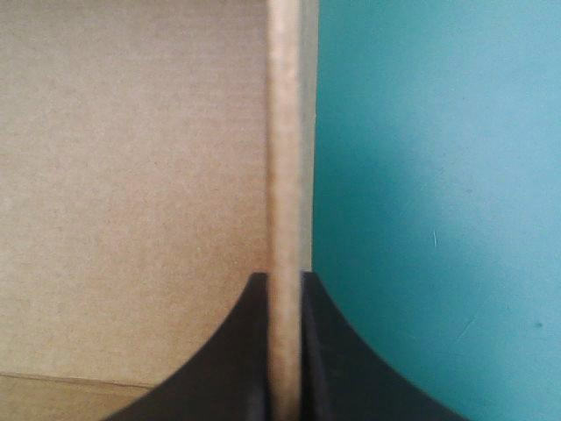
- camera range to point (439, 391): 27.4 centimetres
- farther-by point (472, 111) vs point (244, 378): 21.6 centimetres
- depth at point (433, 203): 28.8 centimetres
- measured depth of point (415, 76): 30.1 centimetres
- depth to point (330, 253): 30.9 centimetres
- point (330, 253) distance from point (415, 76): 13.7 centimetres
